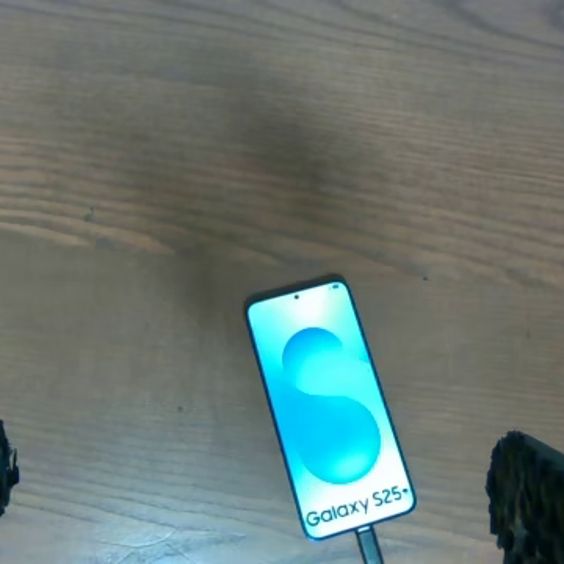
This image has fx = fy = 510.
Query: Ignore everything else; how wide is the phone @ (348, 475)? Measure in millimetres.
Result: roughly 74 millimetres
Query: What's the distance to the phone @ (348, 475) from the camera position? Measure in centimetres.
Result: 32 centimetres, roughly.
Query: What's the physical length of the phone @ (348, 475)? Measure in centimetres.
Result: Around 16 centimetres, longest side.
